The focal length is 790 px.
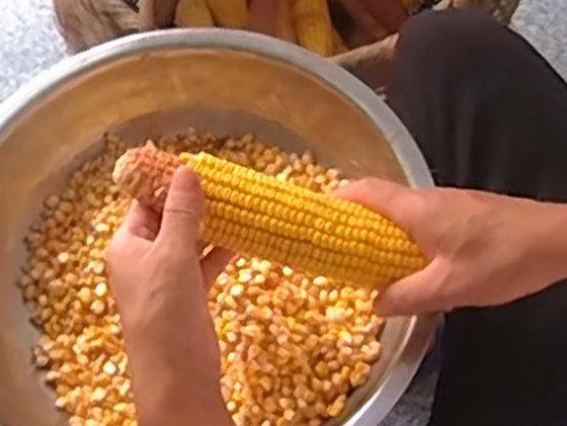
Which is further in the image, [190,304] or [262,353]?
[262,353]

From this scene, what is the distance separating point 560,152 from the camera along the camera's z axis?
600 millimetres

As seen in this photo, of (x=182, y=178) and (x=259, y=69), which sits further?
(x=259, y=69)

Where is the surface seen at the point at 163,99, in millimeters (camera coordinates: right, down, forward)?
(-102, -96, 662)

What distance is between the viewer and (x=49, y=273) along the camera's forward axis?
2.071ft

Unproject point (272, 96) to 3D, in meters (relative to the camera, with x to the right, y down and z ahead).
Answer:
(-0.009, -0.095, 0.642)

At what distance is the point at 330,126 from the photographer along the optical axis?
63.1cm

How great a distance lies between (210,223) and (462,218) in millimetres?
151

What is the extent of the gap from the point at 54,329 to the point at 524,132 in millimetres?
396

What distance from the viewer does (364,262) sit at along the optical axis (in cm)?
48.6

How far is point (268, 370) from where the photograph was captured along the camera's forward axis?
1.840 feet

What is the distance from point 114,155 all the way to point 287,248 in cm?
24.8

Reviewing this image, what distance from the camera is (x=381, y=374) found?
1.854 feet

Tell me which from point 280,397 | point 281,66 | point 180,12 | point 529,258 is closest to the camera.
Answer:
point 529,258

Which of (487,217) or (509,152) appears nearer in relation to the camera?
(487,217)

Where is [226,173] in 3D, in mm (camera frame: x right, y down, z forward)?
(-36, -25, 491)

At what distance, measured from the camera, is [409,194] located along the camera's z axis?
477 mm

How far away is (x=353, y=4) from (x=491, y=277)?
0.663 m

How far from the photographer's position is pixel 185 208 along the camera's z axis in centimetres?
47.0

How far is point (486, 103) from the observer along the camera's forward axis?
1.979 feet

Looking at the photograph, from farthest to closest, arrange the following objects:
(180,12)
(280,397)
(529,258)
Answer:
1. (180,12)
2. (280,397)
3. (529,258)

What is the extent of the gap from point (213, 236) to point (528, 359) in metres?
0.250

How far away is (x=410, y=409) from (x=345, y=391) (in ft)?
1.377
